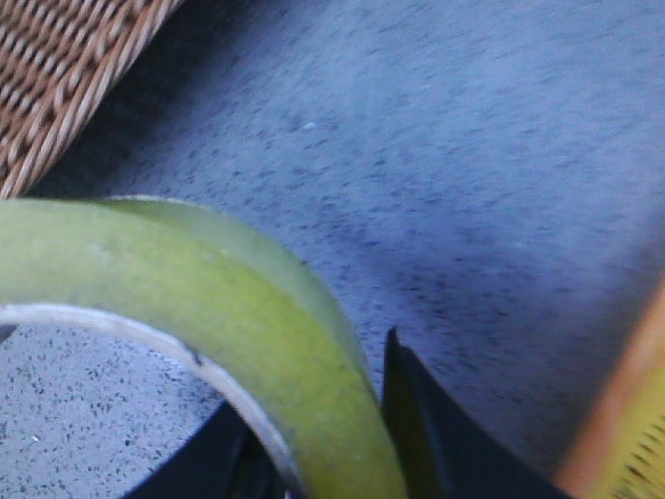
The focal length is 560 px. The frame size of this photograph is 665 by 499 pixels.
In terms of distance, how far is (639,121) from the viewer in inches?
10.10

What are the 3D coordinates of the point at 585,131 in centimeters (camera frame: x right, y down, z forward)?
(11.4, -5.3, 25.7)

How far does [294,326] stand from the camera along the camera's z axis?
0.080 metres

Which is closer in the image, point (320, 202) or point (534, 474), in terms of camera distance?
point (534, 474)

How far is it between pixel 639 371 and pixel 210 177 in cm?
18.6

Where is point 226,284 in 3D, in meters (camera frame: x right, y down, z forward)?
(-0.015, 0.005, 0.078)

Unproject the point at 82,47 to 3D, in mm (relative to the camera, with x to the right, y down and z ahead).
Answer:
(-112, -90, 249)

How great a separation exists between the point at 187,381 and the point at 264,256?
6.81 inches

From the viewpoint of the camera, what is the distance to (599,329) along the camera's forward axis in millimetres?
243

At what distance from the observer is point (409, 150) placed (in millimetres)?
257

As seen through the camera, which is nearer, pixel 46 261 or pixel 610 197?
pixel 46 261

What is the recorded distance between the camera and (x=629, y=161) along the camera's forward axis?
254 mm

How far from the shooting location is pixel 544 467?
23.7cm

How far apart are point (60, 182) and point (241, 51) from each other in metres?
0.103

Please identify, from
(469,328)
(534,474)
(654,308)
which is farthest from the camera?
(469,328)

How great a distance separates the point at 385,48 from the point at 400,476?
0.712ft

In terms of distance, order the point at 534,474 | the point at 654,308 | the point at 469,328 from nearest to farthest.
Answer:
the point at 534,474, the point at 654,308, the point at 469,328

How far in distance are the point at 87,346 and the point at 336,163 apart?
0.456 feet

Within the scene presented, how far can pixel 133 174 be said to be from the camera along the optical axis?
0.839 ft

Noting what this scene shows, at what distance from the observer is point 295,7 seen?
0.265 m

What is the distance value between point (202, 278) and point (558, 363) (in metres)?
0.206

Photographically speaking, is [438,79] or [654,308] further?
[438,79]

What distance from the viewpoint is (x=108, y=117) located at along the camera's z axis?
0.847 feet
